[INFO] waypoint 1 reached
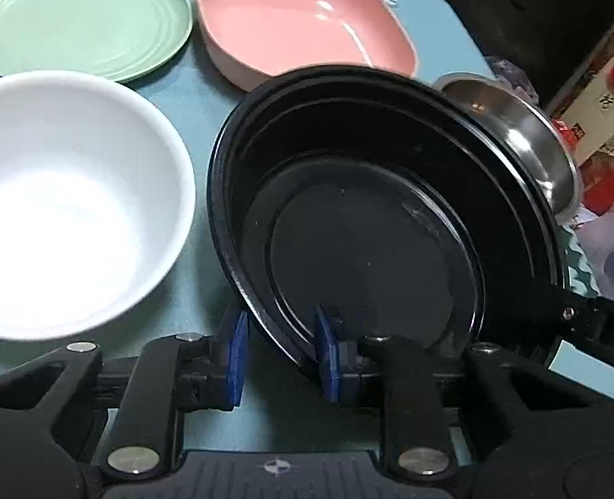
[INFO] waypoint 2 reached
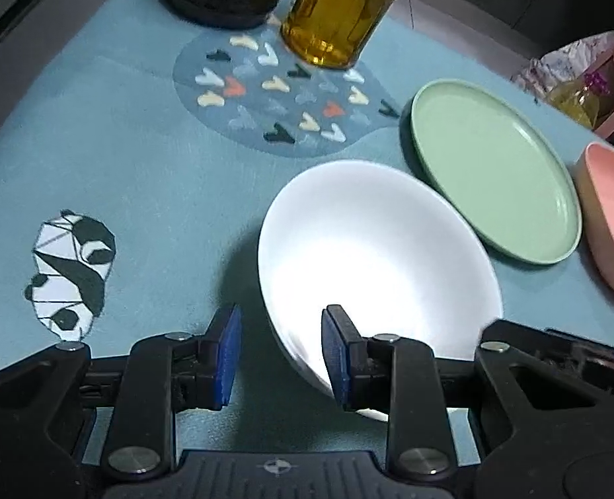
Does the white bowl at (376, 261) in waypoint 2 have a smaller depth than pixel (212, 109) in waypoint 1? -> Yes.
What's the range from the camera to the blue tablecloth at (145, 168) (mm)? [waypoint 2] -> About 212 mm.
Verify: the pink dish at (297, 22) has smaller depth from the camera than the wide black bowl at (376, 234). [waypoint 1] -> No.
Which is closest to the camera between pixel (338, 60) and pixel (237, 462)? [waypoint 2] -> Pixel (237, 462).
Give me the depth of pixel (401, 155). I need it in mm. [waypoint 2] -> About 286 mm.
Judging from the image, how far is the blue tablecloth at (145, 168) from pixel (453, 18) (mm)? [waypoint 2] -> About 1712 mm.
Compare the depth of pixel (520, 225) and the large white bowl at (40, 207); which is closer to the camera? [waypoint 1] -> The large white bowl at (40, 207).
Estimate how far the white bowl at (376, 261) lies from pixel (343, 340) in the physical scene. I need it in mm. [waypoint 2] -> About 94 mm.
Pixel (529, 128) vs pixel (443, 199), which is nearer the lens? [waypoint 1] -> Pixel (443, 199).
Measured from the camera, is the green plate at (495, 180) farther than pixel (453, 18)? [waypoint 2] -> No.
